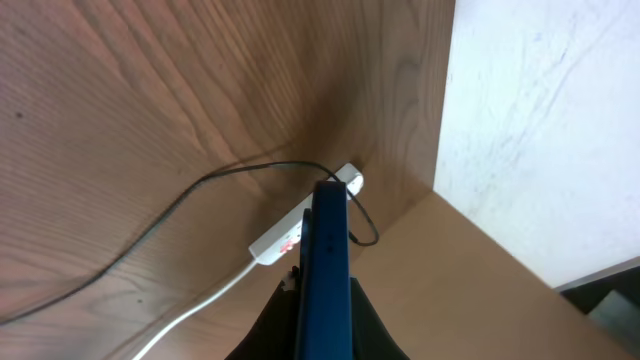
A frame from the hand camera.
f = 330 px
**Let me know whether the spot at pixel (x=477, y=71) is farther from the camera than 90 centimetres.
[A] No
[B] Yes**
[A]

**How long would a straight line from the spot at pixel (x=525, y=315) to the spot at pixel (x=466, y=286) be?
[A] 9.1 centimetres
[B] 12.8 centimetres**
[B]

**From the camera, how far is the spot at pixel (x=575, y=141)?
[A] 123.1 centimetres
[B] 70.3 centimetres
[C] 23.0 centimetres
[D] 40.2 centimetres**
[D]

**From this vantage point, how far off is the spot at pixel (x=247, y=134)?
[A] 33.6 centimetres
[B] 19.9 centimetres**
[A]

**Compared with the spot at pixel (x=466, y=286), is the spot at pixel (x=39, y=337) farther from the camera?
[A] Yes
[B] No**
[B]

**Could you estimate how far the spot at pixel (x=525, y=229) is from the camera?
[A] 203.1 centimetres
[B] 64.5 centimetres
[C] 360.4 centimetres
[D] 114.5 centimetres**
[B]

